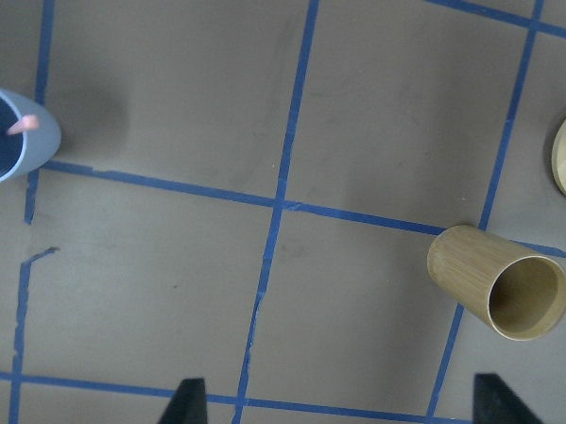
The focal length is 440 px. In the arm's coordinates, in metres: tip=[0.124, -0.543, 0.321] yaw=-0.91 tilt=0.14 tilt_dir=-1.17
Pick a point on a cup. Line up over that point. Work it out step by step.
Cup: pixel (513, 287)
Going straight down, the gripper lands at: (275, 237)
Error right in the image ≈ 0.236 m
Error up in the image ≈ -0.052 m
Image right, in the arm's axes = (cos(yaw), sin(yaw)) = (cos(-0.91), sin(-0.91)) = (0.614, -0.790)
Image up, in the arm's axes = (-sin(yaw), cos(yaw)) = (0.790, 0.614)
Move = error right × image right + error up × image up = 0.236 × (0.614, -0.790) + (-0.052) × (0.790, 0.614) = (0.104, -0.218) m
Goal = tip + move = (0.124, -0.543) + (0.104, -0.218) = (0.228, -0.761) m
Length of the move = √(0.104² + (-0.218)²) = 0.242 m
Lined up before the move (within 0.02 m)? 0.242 ≥ 0.02, so no
